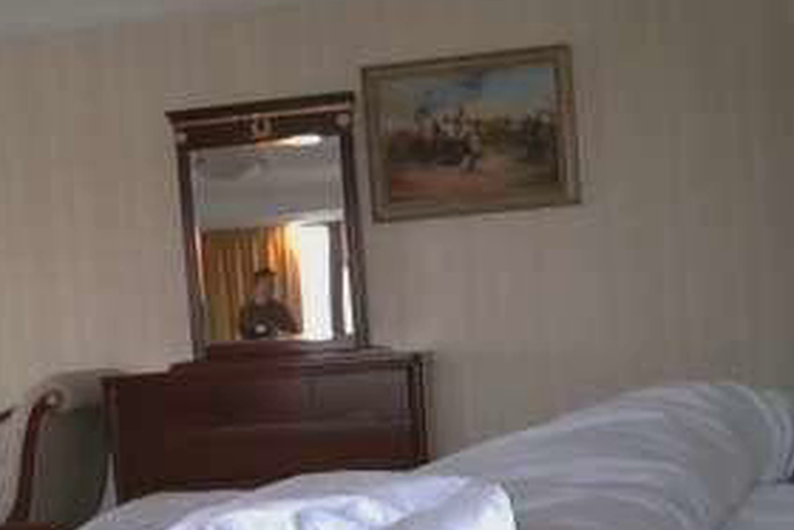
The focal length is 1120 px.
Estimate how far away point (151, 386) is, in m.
4.032
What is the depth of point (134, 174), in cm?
446.4
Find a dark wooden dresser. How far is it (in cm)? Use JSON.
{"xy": [236, 420], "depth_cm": 399.6}
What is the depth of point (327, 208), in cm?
433.4
